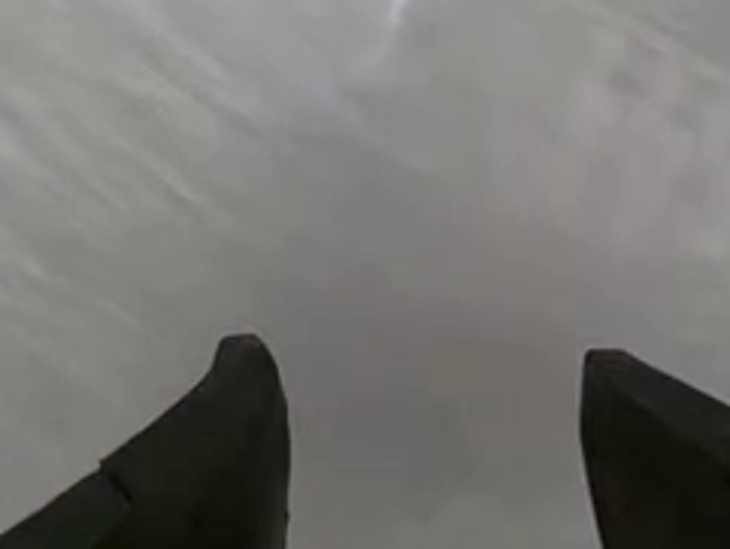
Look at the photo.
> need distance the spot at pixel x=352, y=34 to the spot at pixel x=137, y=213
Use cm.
4.0cm
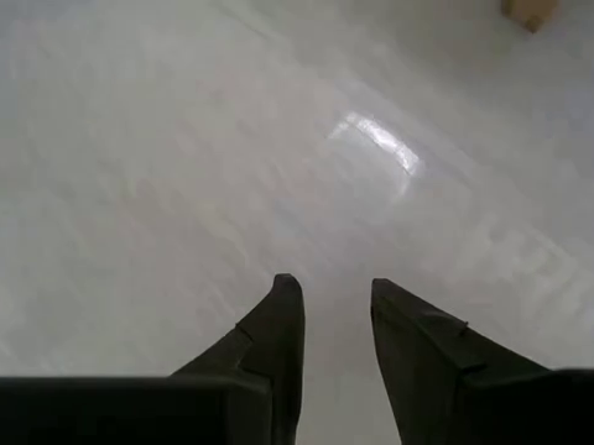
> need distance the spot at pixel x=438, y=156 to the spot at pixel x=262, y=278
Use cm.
9.4cm
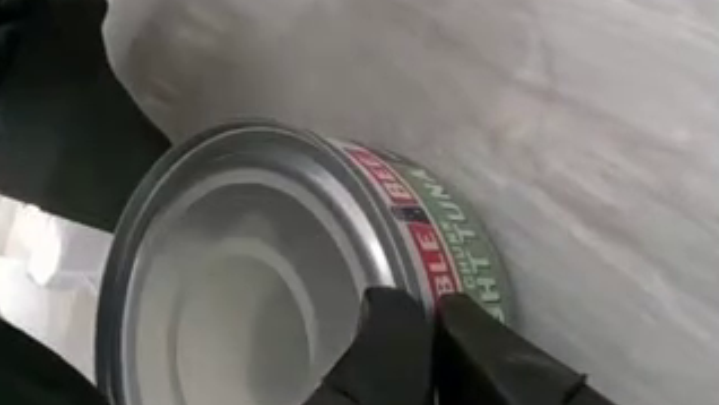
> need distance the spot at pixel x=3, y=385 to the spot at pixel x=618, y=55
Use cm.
12.2cm
